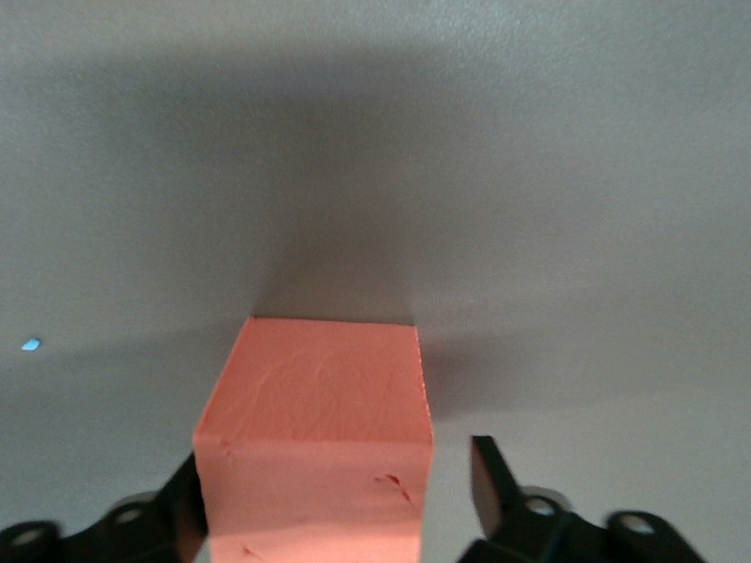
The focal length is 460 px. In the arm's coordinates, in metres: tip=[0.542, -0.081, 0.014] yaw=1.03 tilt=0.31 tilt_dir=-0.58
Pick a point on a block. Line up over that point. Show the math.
Block: at (313, 434)
Where the gripper would land: (348, 448)
Gap right in the image ≈ -0.006 m
Gap up in the image ≈ 0.036 m
Image right, in the arm's axes = (cos(yaw), sin(yaw)) = (cos(1.03), sin(1.03)) = (0.515, 0.857)
Image up, in the arm's axes = (-sin(yaw), cos(yaw)) = (-0.857, 0.515)
Move = gap right · image right + gap up · image up = -0.006 · (0.515, 0.857) + 0.036 · (-0.857, 0.515) = (-0.034, 0.013) m
Target = tip + move = (0.542, -0.081) + (-0.034, 0.013) = (0.508, -0.068) m
Length of the move = √((-0.034)² + 0.013²) = 0.036 m
Already lined up (within 0.02 m)? 0.036 ≥ 0.02, so no
